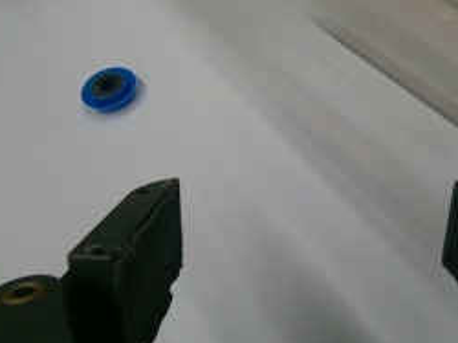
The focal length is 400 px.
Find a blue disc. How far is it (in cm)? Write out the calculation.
Pixel: (110, 85)
Opposite edges: (84, 102), (135, 76)
Span in pixels = sqrt((135 - 84)^2 + (102 - 76)^2) = 57 px
Real span: about 2.9 cm
Depth = focal length * real span / span in pixels = 400 * 2.9 / 57 = 20.4 cm
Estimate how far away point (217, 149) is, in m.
0.19
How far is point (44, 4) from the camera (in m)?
0.27
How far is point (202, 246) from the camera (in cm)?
16.5
